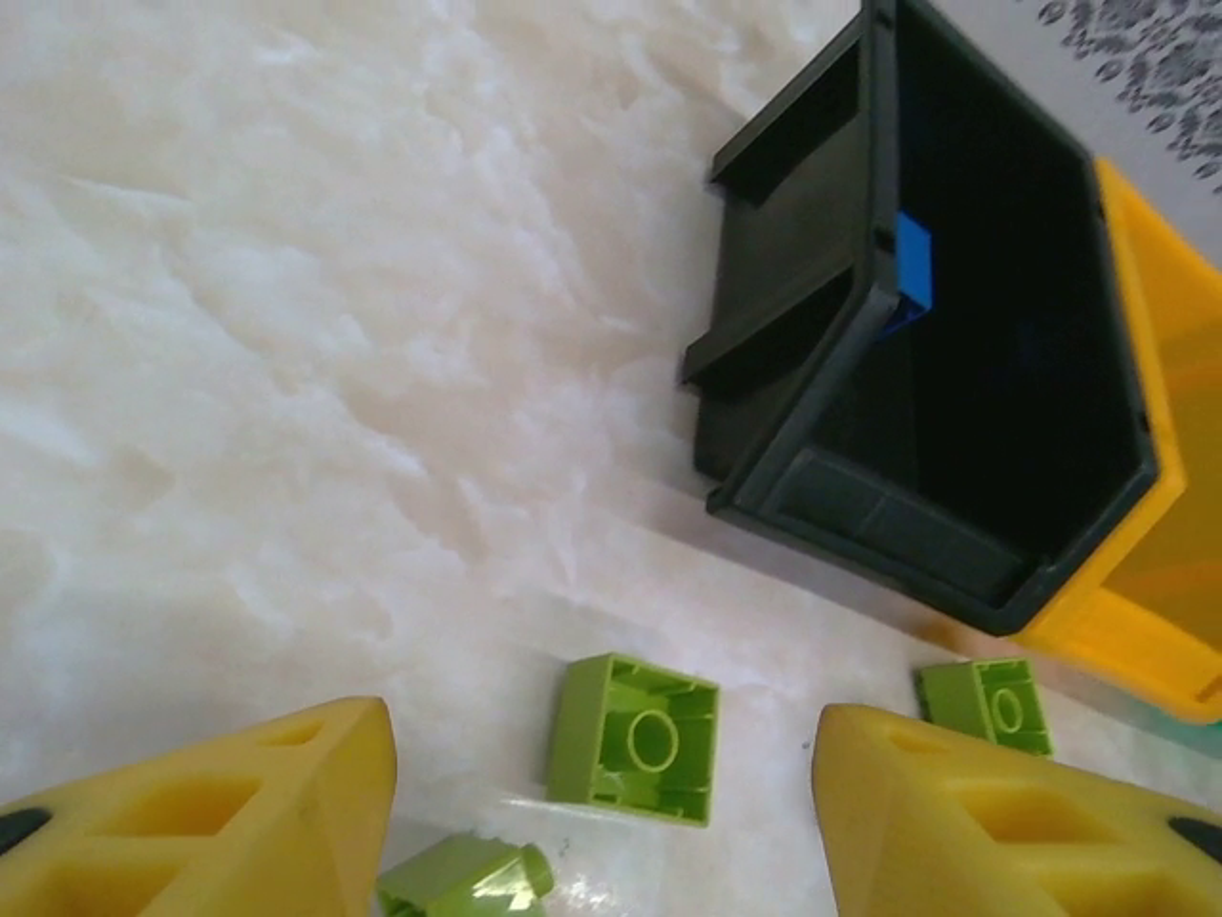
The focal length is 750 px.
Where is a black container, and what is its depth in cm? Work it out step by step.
Pixel: (951, 449)
Opposite edges: (714, 161), (1110, 529)
Size in pixels = sqrt((1110 - 714)**2 + (529 - 161)**2) = 541 px
Physical size ~ 18.0 cm
Depth = focal length * physical size / size in pixels = 750 * 18.0 / 541 = 25.0 cm
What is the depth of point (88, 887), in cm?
5.9
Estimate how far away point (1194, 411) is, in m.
0.322
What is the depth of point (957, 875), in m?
0.059
